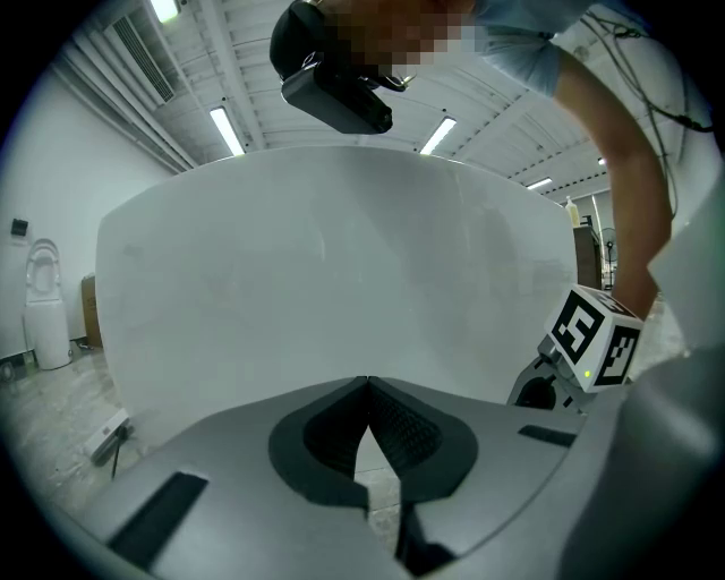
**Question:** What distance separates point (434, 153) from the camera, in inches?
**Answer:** 106.8 inches.

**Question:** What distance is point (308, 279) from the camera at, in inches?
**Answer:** 10.5 inches.

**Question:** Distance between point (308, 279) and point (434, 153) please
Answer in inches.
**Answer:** 156.1 inches.

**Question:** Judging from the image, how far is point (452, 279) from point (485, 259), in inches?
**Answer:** 3.4 inches.

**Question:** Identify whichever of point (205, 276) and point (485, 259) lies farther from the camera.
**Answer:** Point (485, 259).

